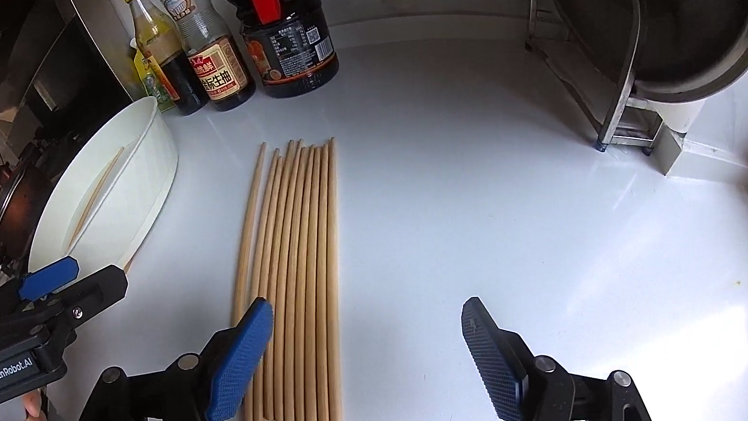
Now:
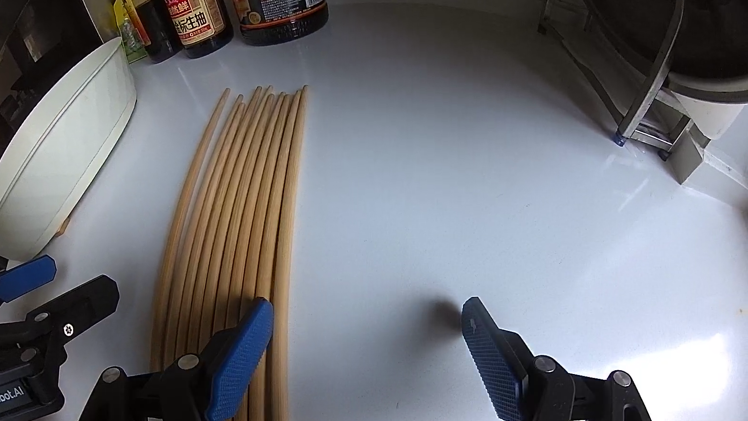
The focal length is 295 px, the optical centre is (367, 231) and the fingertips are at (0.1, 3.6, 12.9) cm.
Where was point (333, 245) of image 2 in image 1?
[370, 269]
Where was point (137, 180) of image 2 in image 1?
[194, 229]
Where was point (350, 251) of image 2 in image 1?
[382, 272]
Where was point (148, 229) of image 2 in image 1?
[215, 272]
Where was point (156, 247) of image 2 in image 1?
[224, 286]
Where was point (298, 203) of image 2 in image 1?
[338, 239]
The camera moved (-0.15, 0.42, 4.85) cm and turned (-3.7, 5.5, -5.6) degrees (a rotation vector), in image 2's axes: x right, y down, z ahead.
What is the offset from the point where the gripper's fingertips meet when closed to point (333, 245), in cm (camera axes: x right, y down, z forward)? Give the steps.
Same point in image 1: (370, 269)
Lens distortion: small
Without the rotation = (370, 269) rotated by (3.7, -5.5, 5.6) degrees = (339, 249)
Parallax in x = 339 - 333 = 6 px, too small to triangulate
Estimated depth ≈ 14.0 cm
Right of the camera = (x - centre x) * depth / focal length = (333 - 367) * 14.0 / 295 = -1.6 cm
Down from the camera = (y - centre y) * depth / focal length = (245 - 231) * 14.0 / 295 = 0.7 cm
From the fingertips = (right, down, depth) - fingertips = (-1.6, 0.7, 14.0) - (0.1, 3.6, 12.9) = (-1.7, -2.9, 1.1) cm
Would closing now pinch that exact spot? no
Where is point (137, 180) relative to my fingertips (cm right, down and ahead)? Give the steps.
Same point in image 1: (194, 229)
Lens distortion: too large to triangulate
Estimated depth ≈ 17.4 cm
Right of the camera ≈ -17.9 cm
Down from the camera ≈ -4.0 cm
From the fingertips = (right, down, depth) - fingertips = (-17.9, -4.0, 17.4) - (0.1, 3.6, 12.9) = (-18.0, -7.6, 4.5) cm
Would closing now pinch that exact spot? no
